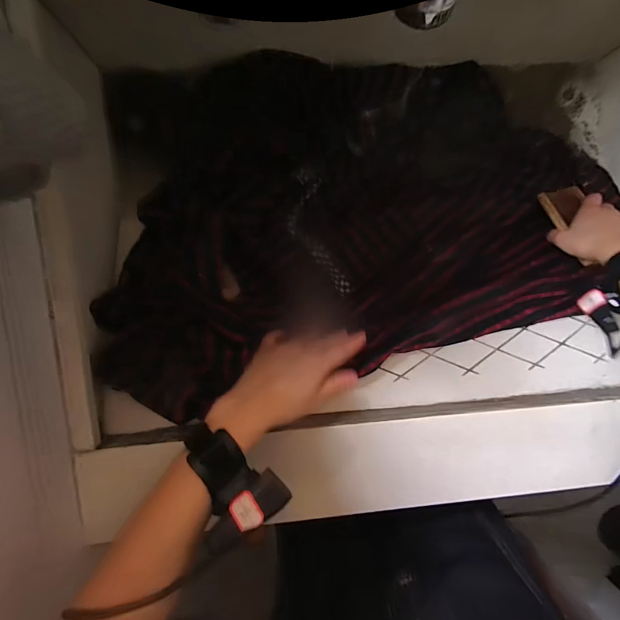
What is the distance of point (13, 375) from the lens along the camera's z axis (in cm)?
29.2

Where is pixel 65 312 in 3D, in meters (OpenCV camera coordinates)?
(-0.247, 0.002, 0.351)

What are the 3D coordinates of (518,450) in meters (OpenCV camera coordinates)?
(0.245, 0.163, 0.383)

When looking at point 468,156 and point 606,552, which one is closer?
point 468,156

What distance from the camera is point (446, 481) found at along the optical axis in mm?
379

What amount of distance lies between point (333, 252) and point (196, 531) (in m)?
0.342

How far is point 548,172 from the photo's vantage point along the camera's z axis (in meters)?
0.492

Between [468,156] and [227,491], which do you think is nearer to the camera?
[227,491]

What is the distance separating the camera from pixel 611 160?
0.473 m

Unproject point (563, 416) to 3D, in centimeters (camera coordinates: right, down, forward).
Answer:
(29.4, 12.2, 37.8)

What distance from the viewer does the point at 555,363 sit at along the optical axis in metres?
0.433

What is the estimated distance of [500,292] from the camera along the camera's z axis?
43.2 centimetres

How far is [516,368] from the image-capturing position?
429mm

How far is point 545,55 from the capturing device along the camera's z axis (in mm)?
547

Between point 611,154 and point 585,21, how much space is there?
20.4 cm

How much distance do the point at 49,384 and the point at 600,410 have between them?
587 millimetres

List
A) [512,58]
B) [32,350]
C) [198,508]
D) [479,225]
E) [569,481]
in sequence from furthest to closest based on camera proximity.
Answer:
1. [512,58]
2. [479,225]
3. [569,481]
4. [32,350]
5. [198,508]

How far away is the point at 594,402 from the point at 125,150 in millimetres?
675

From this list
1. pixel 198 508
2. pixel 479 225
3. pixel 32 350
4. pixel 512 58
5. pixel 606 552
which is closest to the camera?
pixel 198 508

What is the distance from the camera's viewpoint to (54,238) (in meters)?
0.345

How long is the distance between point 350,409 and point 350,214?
26.7 cm

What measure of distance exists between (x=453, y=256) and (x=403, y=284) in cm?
8.2

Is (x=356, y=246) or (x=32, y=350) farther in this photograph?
(x=356, y=246)
